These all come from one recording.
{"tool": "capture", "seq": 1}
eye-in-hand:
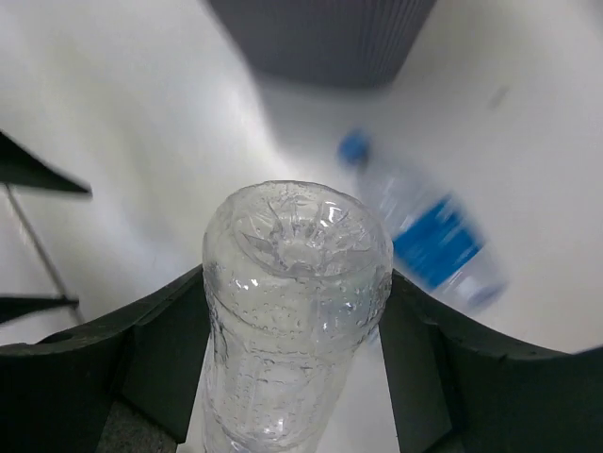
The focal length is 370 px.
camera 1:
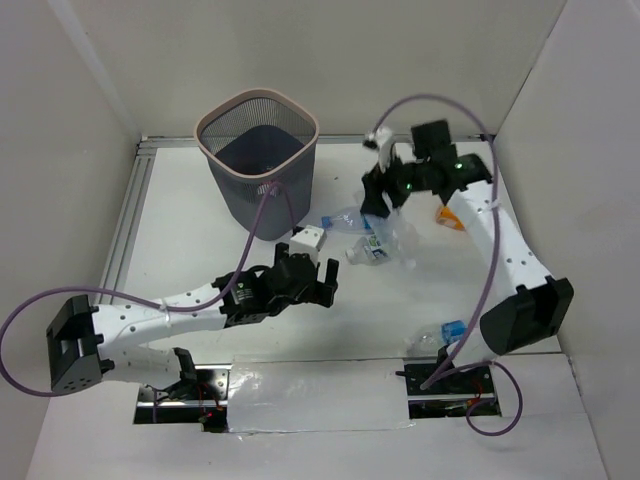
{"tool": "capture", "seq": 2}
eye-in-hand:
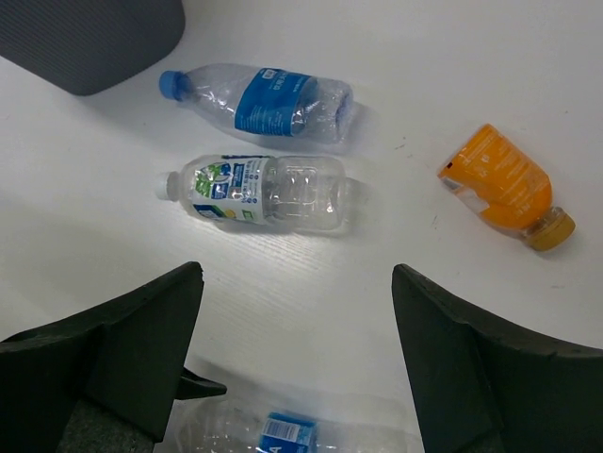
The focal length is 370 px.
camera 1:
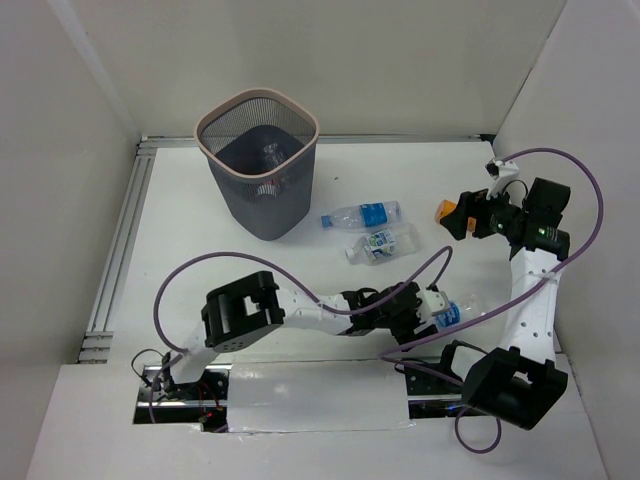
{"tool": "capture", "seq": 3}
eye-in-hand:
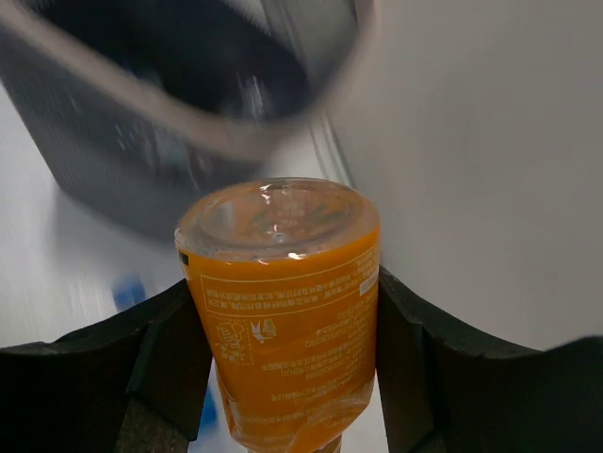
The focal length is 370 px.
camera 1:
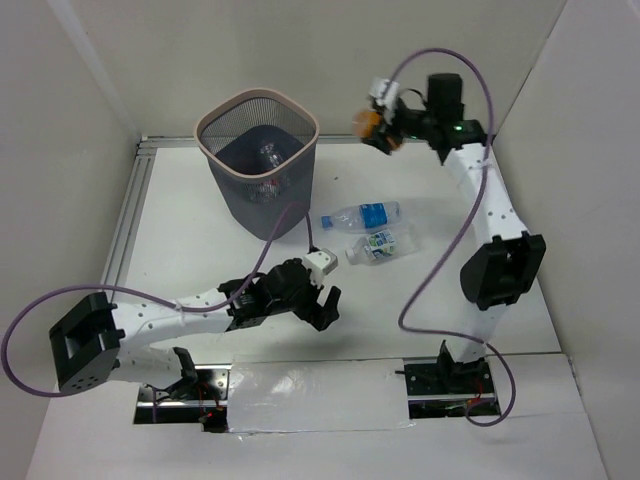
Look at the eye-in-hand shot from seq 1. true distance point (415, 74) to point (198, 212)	290 millimeters
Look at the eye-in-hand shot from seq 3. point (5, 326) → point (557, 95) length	560 millimeters
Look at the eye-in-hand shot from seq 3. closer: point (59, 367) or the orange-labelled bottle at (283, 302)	Point (59, 367)
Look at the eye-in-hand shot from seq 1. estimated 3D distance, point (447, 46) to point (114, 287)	468 millimeters
